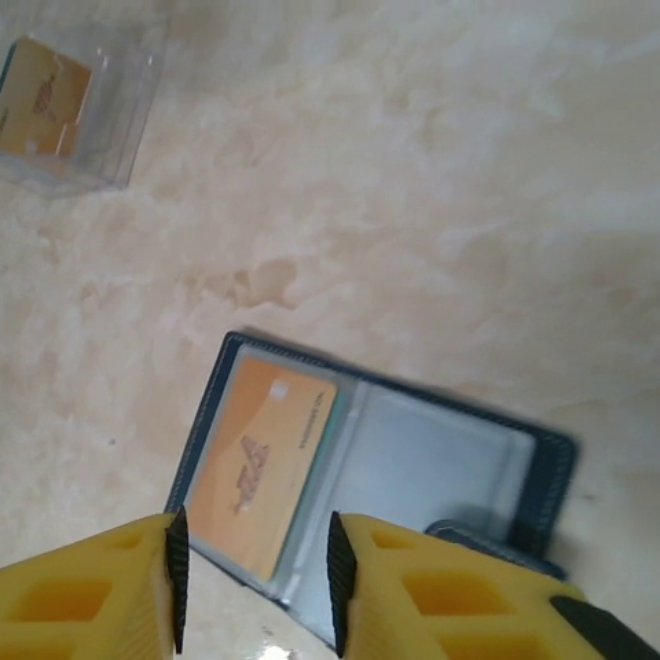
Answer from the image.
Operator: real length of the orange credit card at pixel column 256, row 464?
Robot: 8.6 centimetres
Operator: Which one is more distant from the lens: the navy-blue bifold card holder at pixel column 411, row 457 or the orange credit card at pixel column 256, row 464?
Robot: The orange credit card
